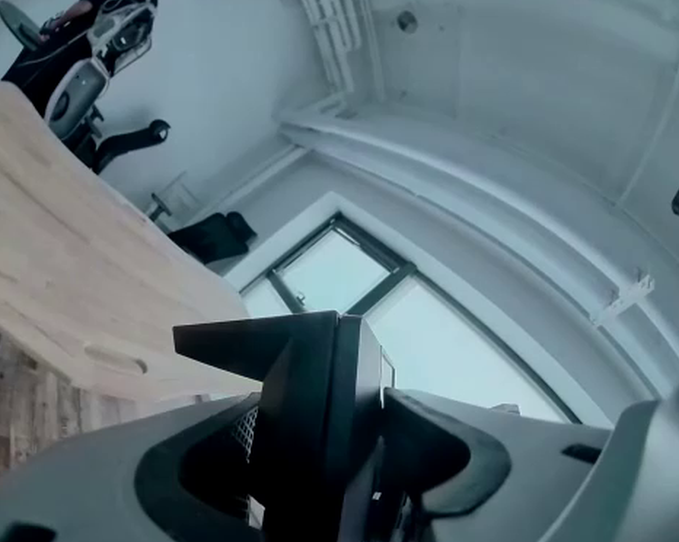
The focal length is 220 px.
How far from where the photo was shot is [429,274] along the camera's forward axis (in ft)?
5.111

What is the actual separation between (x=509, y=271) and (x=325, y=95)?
8.922ft

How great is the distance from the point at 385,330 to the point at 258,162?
2265mm

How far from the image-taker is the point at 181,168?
183.3 centimetres

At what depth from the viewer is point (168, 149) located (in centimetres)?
164.6

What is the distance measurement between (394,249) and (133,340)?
5.567 feet

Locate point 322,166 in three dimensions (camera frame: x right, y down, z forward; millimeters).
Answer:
(-160, -1083, 2183)

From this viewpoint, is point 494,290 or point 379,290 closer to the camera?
point 494,290

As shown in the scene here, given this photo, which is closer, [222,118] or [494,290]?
[494,290]

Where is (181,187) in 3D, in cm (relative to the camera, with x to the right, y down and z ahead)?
(-161.6, -90.0, 190.2)

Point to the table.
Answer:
[8,239]

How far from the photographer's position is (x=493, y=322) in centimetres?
122.4

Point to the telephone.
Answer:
[315, 437]

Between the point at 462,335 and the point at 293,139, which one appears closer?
the point at 462,335

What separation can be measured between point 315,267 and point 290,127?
1637 mm

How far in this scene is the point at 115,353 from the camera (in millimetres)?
246

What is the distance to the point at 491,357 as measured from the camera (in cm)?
124.8

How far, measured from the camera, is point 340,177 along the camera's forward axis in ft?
6.614

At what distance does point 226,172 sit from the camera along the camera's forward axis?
2173 mm
